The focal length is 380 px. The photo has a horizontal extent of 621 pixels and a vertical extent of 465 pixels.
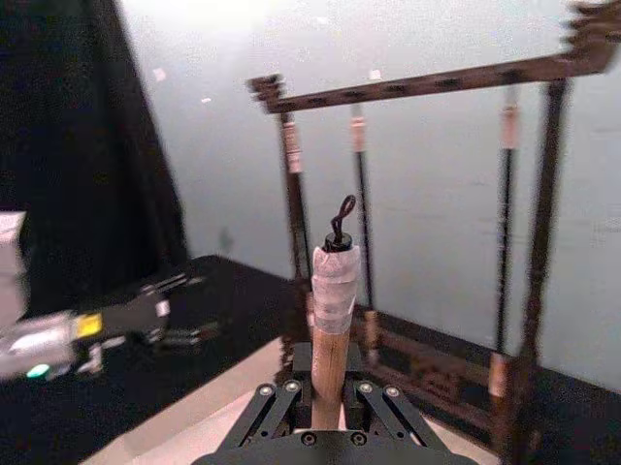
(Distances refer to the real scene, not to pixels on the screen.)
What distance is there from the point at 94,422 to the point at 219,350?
0.183 m

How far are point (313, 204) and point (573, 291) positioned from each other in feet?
1.304

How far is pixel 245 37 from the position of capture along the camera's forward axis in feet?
2.160

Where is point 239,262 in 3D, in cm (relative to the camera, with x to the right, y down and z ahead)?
(-16.8, 7.1, 93.1)

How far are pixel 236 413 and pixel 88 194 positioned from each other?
742 millimetres

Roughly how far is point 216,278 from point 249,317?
21.6 centimetres

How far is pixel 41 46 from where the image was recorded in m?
0.850

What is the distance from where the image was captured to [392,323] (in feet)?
1.939

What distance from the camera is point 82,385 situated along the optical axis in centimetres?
54.9

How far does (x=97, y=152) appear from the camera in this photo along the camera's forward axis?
94.7 cm

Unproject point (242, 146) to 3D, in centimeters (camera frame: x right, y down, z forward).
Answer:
(-13.3, -17.4, 77.1)

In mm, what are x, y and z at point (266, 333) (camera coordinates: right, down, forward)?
(-67, 162, 612)

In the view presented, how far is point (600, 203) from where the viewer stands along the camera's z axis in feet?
1.216

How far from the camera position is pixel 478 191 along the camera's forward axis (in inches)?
17.86

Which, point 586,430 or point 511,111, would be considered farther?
point 586,430

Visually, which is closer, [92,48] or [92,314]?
[92,314]

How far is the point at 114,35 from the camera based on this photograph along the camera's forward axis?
0.925 m

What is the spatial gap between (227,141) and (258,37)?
0.760 feet

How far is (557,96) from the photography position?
224 mm

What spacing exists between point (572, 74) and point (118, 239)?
3.373 feet

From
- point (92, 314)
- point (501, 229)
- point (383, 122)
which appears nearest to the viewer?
point (501, 229)

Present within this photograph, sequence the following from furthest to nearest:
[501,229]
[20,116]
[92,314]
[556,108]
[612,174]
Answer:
[20,116]
[92,314]
[612,174]
[501,229]
[556,108]

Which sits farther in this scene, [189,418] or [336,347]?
[189,418]
